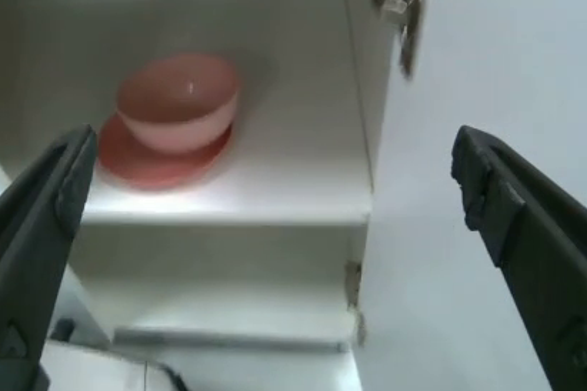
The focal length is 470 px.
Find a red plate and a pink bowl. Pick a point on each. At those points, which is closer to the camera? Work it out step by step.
Red plate: pixel (150, 170), depth: about 51.4 cm
Pink bowl: pixel (179, 96), depth: about 57.1 cm
Depths: 51.4 < 57.1
Closer: red plate
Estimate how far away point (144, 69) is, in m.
0.56
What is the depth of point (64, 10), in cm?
76.8
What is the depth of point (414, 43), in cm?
27.5
